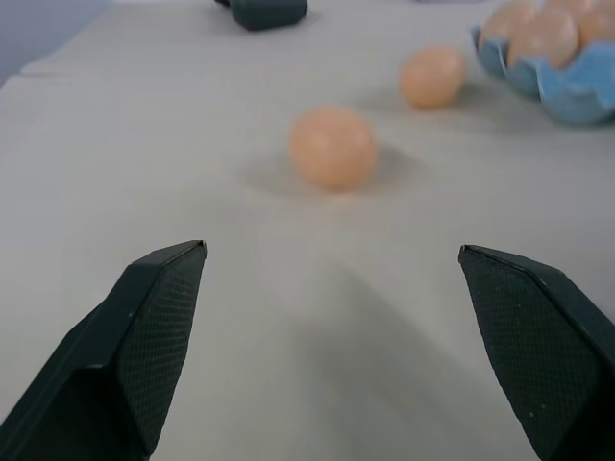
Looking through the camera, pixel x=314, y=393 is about 11.4 cm away.
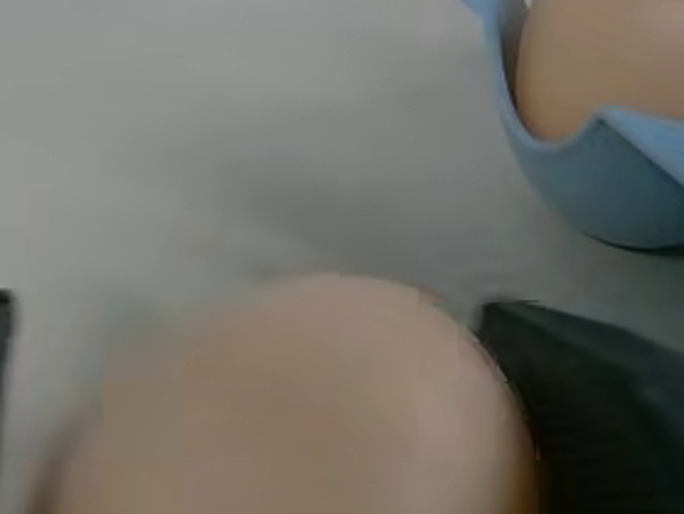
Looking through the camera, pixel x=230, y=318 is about 8.7 cm away.
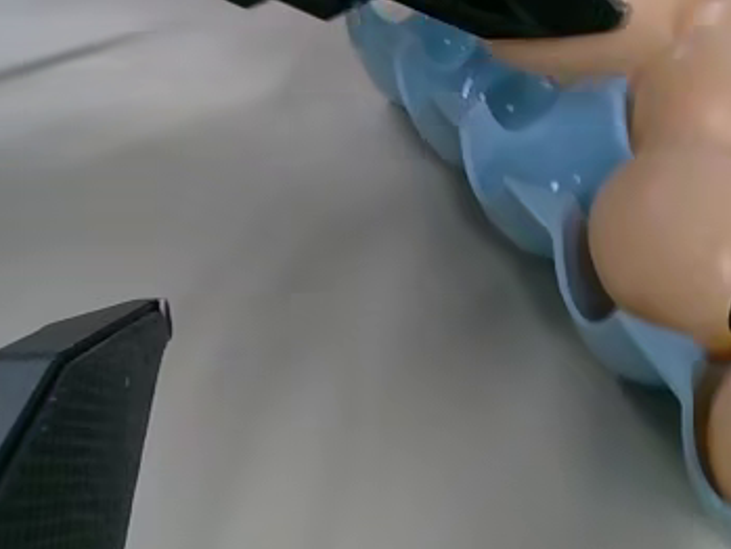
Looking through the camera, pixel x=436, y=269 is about 22.6 cm away.
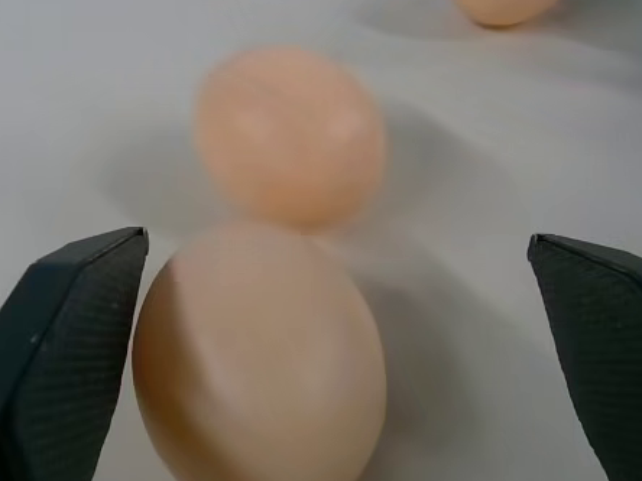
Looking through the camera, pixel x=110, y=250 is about 8.7 cm away.
